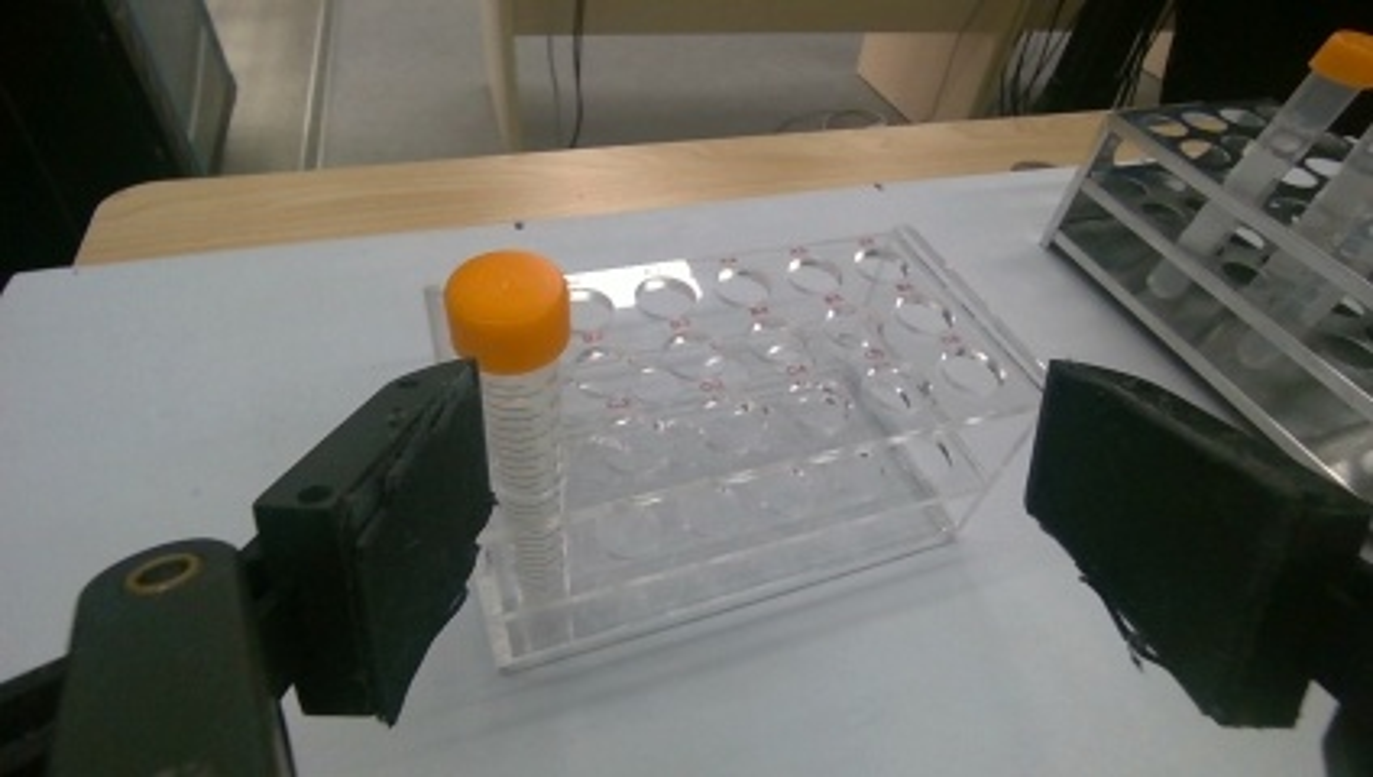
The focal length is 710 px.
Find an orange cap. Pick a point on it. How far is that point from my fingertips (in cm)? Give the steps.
Where the fingertips would meet: pixel (748, 401), depth ≈ 11.2 cm
Orange cap: pixel (506, 302), depth ≈ 11.5 cm
Forward = object depth − fingertip depth = 11.5 − 11.2 = 0.3 cm
Right of the fingertips ≈ -3.9 cm
Down from the fingertips ≈ -1.6 cm
Distance = √(forward² + right² + down²) = √(0.3² + (-3.9)² + (-1.6)²) = 4.2 cm
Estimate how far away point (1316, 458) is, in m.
0.260
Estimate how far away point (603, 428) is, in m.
0.165
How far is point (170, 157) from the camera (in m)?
1.166
